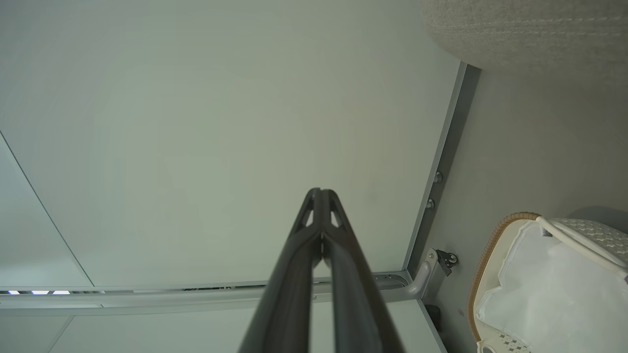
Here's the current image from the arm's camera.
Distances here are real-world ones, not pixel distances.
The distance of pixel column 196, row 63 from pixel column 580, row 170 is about 78.2 cm.
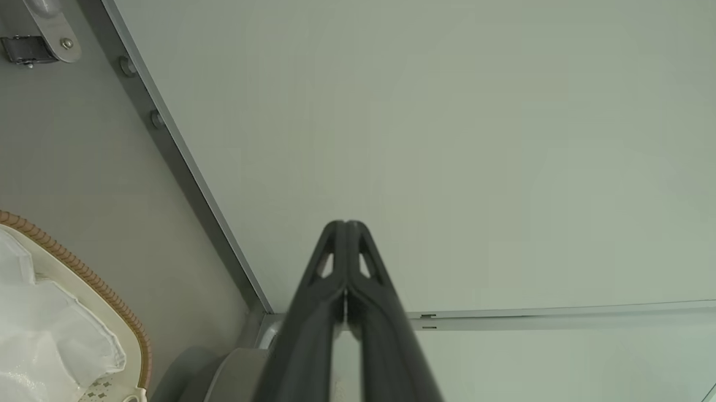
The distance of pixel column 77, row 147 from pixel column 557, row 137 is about 73.4 cm.
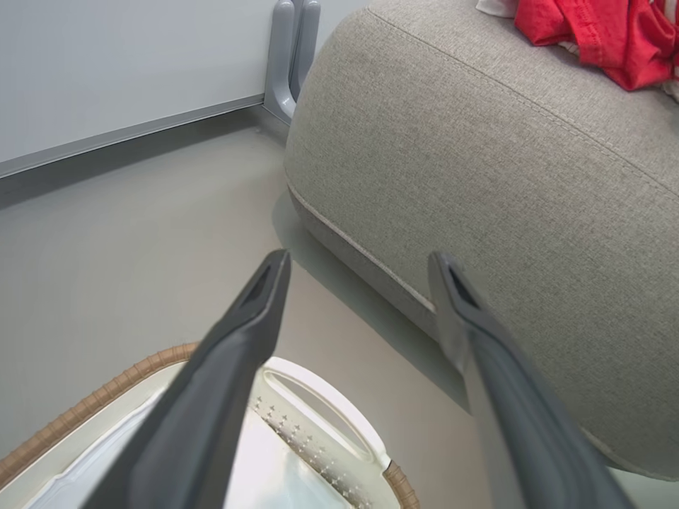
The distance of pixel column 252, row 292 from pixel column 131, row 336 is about 36.0 cm.
